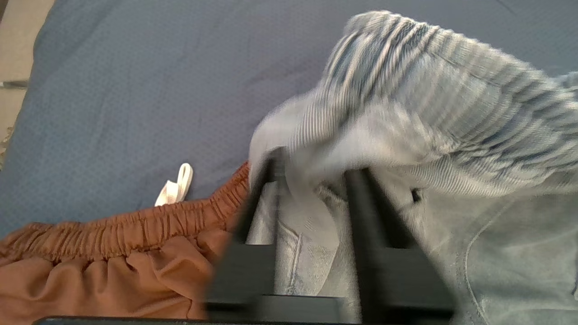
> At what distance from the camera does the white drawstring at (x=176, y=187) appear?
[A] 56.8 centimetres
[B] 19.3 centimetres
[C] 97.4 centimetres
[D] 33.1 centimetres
D
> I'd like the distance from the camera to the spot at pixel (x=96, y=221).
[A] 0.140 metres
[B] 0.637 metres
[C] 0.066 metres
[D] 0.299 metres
D
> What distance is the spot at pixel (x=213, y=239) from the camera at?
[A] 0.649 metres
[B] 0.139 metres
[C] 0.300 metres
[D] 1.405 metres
C
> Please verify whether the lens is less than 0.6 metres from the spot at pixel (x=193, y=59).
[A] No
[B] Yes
B
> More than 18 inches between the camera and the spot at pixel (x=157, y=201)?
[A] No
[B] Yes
A
